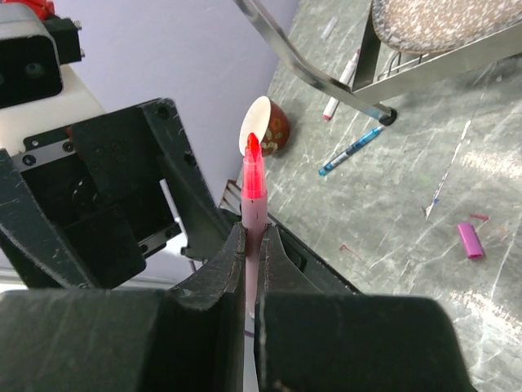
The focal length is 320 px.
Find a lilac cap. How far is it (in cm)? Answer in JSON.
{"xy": [470, 241], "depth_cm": 27.7}
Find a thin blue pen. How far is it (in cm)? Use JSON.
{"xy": [373, 132], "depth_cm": 41.1}
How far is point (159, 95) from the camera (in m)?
0.686
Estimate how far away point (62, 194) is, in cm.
18.1
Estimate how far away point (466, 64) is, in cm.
26.8
